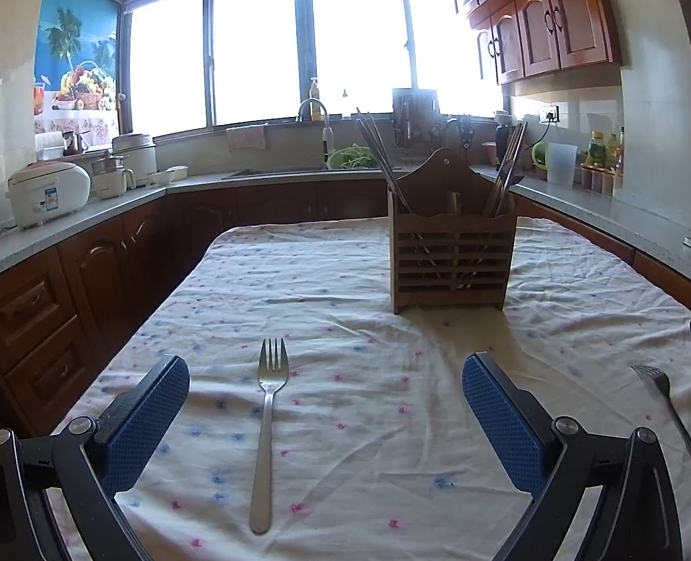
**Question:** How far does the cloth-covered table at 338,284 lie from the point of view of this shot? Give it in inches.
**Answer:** 18.1

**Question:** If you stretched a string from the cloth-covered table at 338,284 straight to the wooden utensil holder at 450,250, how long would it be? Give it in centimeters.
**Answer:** 16.8

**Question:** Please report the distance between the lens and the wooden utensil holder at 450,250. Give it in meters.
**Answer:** 0.355

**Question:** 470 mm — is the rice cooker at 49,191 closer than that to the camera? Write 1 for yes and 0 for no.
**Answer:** 0

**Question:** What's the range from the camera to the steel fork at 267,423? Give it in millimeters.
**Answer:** 230

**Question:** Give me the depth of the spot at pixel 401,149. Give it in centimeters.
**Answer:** 166.9

